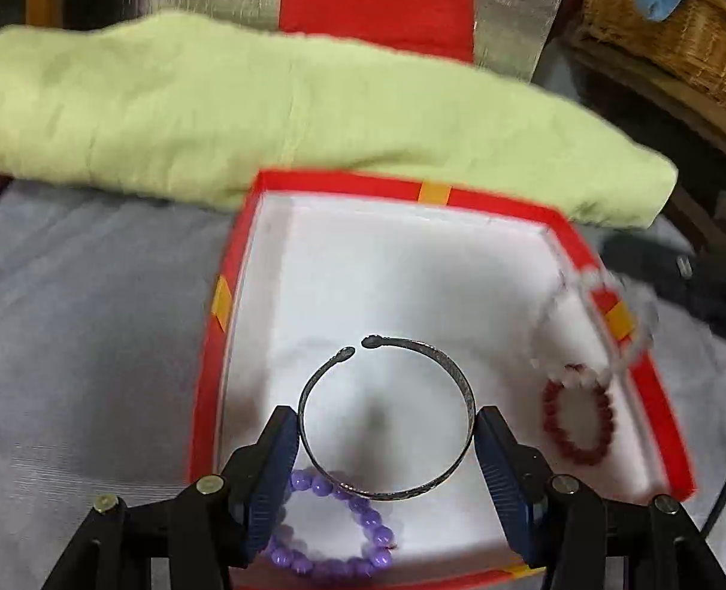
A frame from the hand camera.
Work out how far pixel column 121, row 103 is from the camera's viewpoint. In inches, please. 7.8 in
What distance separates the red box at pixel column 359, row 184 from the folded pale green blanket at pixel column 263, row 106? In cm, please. 9.7 cm
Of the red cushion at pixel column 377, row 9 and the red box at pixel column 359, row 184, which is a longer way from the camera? The red cushion
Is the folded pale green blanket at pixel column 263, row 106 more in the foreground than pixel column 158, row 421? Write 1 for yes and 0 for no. 0
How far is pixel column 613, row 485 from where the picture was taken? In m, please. 0.155 m
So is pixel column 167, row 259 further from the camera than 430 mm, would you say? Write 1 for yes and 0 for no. 0
